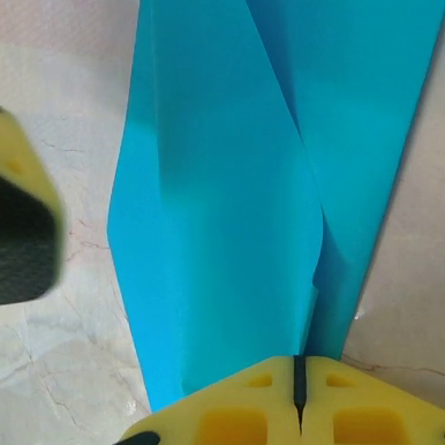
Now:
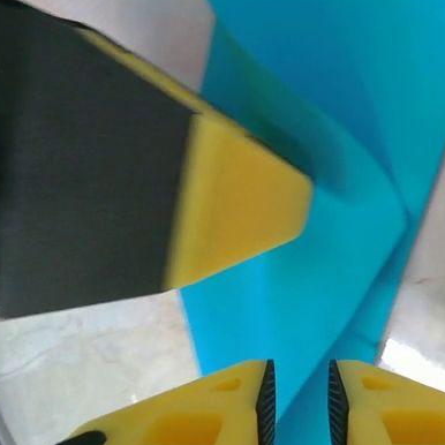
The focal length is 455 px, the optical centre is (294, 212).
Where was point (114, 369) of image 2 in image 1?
[63, 412]
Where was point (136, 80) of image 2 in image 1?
moved
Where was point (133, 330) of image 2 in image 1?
[77, 372]
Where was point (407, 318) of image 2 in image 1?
hidden
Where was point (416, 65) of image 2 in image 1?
[364, 85]
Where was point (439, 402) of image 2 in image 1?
on the gripper
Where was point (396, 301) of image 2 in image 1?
hidden
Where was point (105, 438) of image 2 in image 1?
on the gripper
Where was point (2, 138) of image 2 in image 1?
out of view
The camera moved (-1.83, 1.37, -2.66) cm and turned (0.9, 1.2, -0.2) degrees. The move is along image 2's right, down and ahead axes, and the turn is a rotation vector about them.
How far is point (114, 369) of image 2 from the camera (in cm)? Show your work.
In image 1: (63, 412)
Lens distortion: small
Without the rotation = (63, 412) rotated by (-0.9, -1.2, 0.2) degrees = (48, 422)
Disparity in x = 48 - 114 = -66 px
Pixels from centre = 48 - 294 = -246 px
Depth = (focal length × move right - pixels from centre × move ahead) / disparity = (455 × (-1.83) - (-246) × (-2.66)) / (-66) = (-832.65 - 654.36) / (-66) = -1487.01 / (-66) = 22.5 cm
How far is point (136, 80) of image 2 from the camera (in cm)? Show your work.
In image 1: it moved, so can't triangulate
Estimated depth ≈ 8.1 cm
